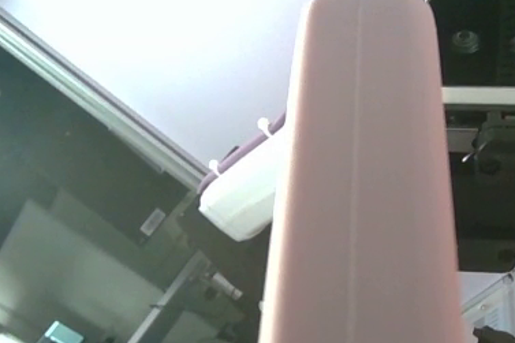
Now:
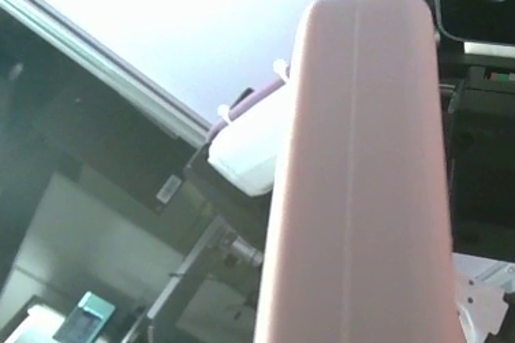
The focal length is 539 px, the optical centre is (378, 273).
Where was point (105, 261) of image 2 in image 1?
[76, 290]
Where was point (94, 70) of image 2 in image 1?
[87, 107]
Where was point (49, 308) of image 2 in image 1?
[14, 337]
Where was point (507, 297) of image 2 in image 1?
[477, 331]
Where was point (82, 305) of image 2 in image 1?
[49, 335]
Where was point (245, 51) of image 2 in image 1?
[235, 94]
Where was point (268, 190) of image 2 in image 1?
[259, 229]
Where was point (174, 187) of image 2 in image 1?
[157, 221]
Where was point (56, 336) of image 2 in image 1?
out of view
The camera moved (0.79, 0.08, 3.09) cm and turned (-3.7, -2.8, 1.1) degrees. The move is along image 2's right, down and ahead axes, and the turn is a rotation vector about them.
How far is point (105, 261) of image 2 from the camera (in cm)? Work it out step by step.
In image 1: (76, 290)
Lens distortion: small
Corrected for the turn = (76, 290) rotated by (3.7, 2.8, -1.1) degrees = (110, 261)
Shift in x = 110 - 105 = 5 px, too small to triangulate
Depth by eye: about 324.9 cm
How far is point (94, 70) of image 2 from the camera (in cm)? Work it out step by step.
In image 1: (87, 107)
Lens distortion: small
Corrected for the turn = (87, 107) rotated by (3.7, 2.8, -1.1) degrees = (111, 78)
Shift in x = 111 - 94 = 17 px
Pixels from centre = 111 - 378 = -267 px
Depth = (focal length * move right - pixels from centre * move ahead) / shift = (539 * 0.79 - (-267) * 3.09) / 17 = (425.81 - (-825.03)) / 17 = 1250.84 / 17 = 73.6 cm
